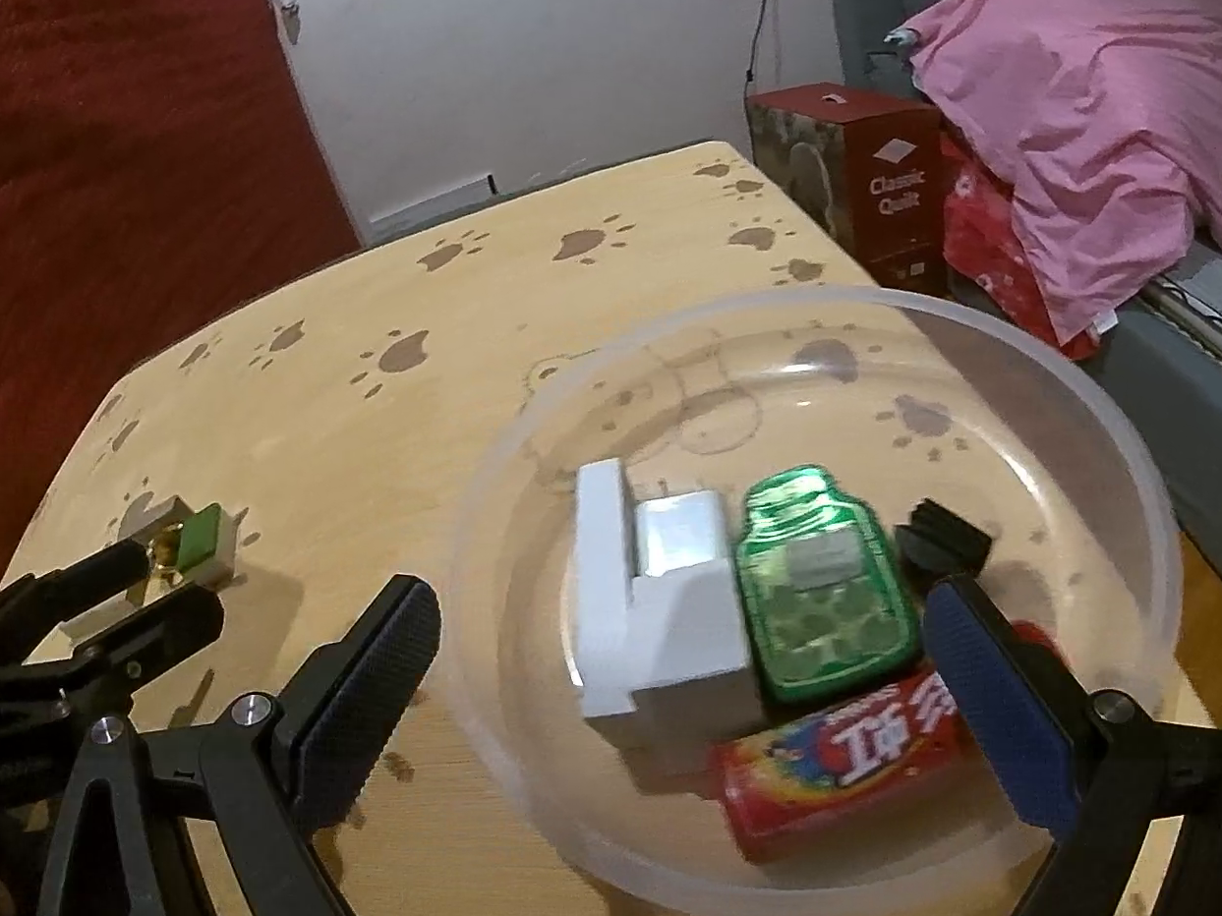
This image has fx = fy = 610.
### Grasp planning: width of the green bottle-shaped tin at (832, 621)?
1.6 inches

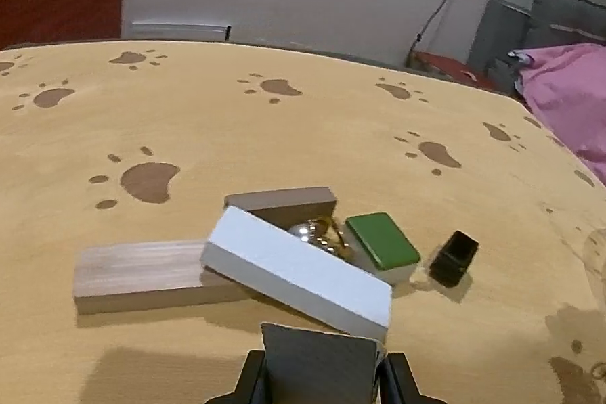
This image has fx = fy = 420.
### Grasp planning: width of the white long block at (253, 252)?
1.2 inches

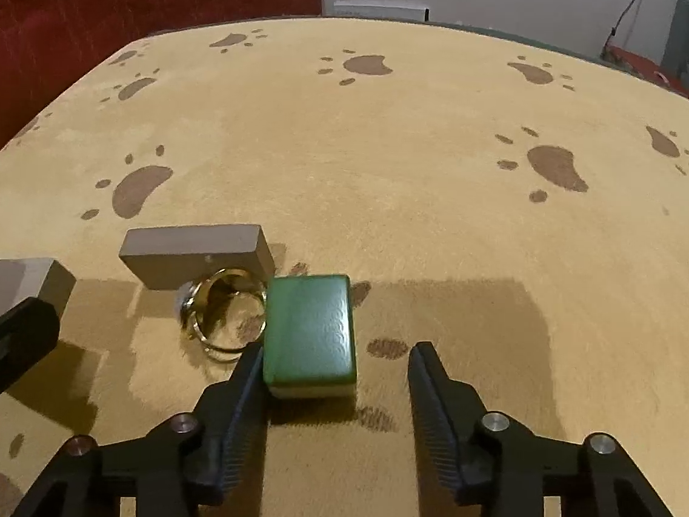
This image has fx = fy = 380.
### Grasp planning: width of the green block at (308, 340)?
1.1 inches

